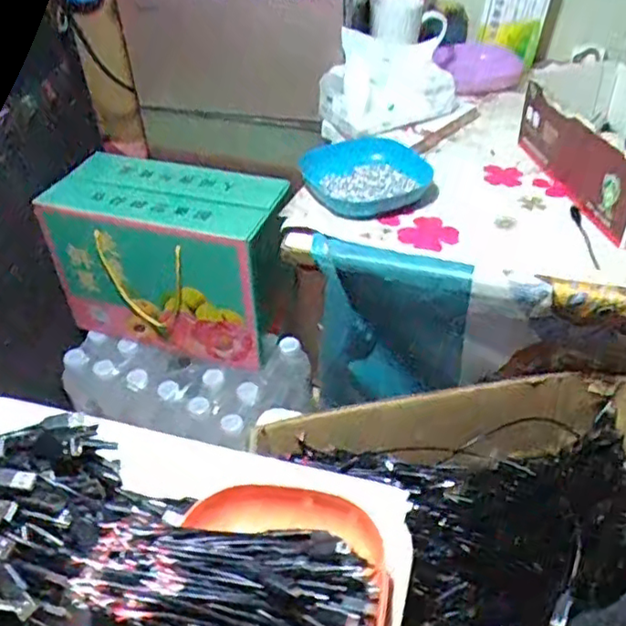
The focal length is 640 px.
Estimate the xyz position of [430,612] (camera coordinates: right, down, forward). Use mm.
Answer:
(102, 260, 555)

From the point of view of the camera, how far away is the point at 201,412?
0.89m

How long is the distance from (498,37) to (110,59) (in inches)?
22.14

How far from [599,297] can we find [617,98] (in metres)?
0.31

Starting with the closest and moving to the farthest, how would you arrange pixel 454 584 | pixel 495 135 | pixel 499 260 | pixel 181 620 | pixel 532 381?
pixel 181 620 → pixel 454 584 → pixel 499 260 → pixel 532 381 → pixel 495 135

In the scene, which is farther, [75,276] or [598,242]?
[75,276]

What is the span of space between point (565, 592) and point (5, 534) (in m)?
0.47

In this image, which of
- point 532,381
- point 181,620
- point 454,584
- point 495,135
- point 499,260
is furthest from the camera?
point 495,135

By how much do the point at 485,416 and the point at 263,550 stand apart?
39.5 centimetres

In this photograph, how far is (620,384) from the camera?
68.8 centimetres

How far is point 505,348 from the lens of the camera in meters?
0.69

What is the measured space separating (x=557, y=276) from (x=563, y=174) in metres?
0.17

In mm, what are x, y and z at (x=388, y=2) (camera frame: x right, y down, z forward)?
(96, -396, 815)

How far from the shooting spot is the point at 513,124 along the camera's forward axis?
0.83m

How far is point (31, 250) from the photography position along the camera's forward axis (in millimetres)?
960

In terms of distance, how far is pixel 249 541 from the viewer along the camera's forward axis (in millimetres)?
415

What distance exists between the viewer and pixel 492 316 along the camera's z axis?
2.157 ft

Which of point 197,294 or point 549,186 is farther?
point 197,294

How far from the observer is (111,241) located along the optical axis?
863 millimetres

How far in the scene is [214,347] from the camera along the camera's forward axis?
3.075 ft

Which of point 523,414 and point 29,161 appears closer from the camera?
point 523,414

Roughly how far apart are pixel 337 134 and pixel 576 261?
0.34 metres

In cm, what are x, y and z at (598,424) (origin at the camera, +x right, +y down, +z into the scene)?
(32.1, 12.6, 72.1)
